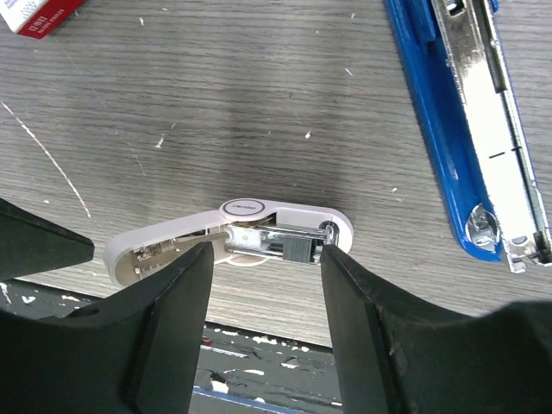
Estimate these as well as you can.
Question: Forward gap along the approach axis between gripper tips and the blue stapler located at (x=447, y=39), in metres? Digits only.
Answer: 0.033

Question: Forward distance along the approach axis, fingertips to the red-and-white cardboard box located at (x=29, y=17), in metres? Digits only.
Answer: 0.082

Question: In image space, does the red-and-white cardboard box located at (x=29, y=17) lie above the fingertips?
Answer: yes

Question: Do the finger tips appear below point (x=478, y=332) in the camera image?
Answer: no

